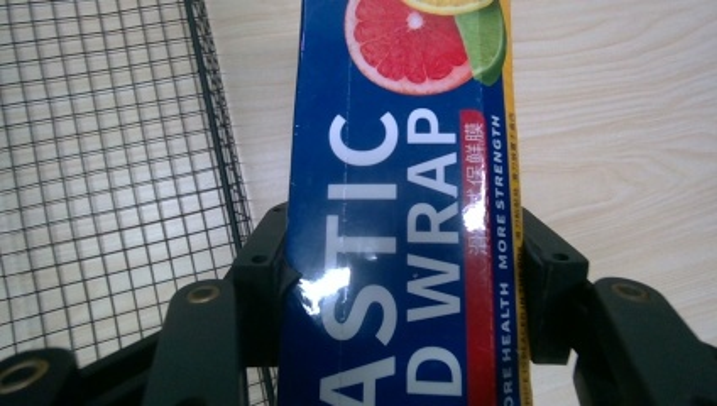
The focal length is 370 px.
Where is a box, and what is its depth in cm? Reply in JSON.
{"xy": [401, 203], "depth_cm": 7.5}
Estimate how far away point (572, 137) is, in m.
0.285
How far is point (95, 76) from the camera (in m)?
0.237
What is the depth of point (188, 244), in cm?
23.7
